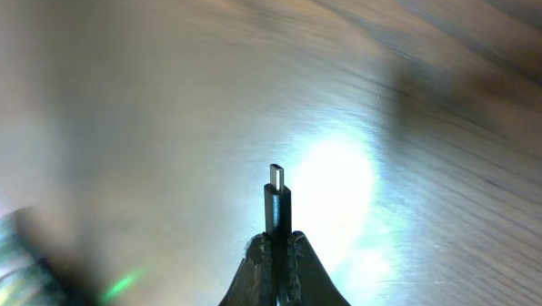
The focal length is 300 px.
Camera distance of the spot at pixel column 519, row 188?
A. 6.9 cm
B. 10.0 cm
B. 10.0 cm

What's the camera depth reading for the spot at pixel column 327, row 11?
A. 52.6 cm
B. 24.3 cm
C. 11.2 cm
C. 11.2 cm

How do the spot at pixel column 167, row 277 and the spot at pixel column 486, row 33 compare, which is closer to the camera?
A. the spot at pixel column 486, row 33
B. the spot at pixel column 167, row 277
A. the spot at pixel column 486, row 33

How far is the spot at pixel column 181, row 30 from where the picture was taken?
A. 14.8 cm
B. 8.8 cm
A. 14.8 cm

Please report the distance between the lens and the spot at pixel column 383, row 198.
A. 25.7 cm
B. 12.4 cm
B. 12.4 cm

Report the depth value at the spot at pixel column 511, row 48.
A. 4.4 cm
B. 9.0 cm
B. 9.0 cm

